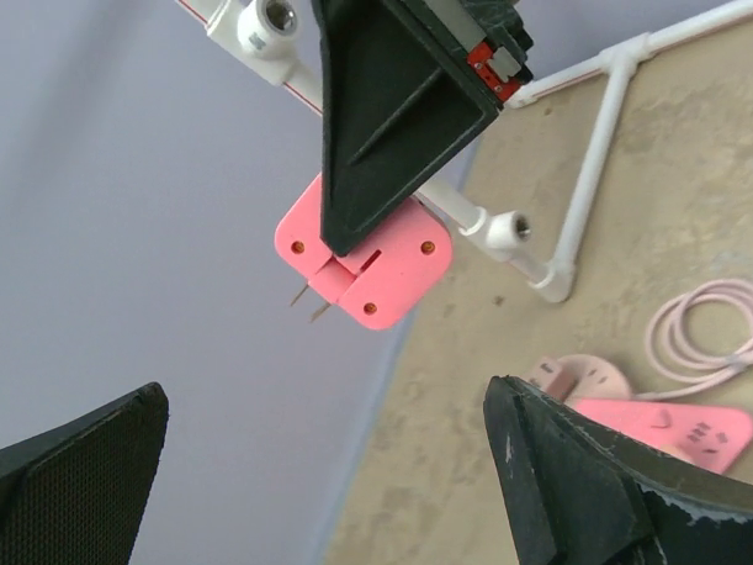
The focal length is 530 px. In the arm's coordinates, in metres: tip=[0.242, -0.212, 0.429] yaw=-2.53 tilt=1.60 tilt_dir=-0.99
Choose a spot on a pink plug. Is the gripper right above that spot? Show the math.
Pink plug: pixel (375, 280)
Where the gripper would land: below the image
Offset right in the image ≈ -0.012 m
Offset up in the image ≈ 0.072 m
Image right, in the arm's axes = (cos(yaw), sin(yaw)) = (cos(-2.53), sin(-2.53)) = (-0.819, -0.574)
Image up, in the arm's axes = (-sin(yaw), cos(yaw)) = (0.574, -0.819)
Move = offset right * image right + offset up * image up = -0.012 * (-0.819, -0.574) + 0.072 * (0.574, -0.819) = (0.051, -0.052) m
Goal = tip + move = (0.242, -0.212) + (0.051, -0.052) = (0.293, -0.264) m
Distance to move = sqrt(0.051^2 + (-0.052)^2) = 0.073 m
Lined up (within 0.02 m)? 0.073 >= 0.02, so no
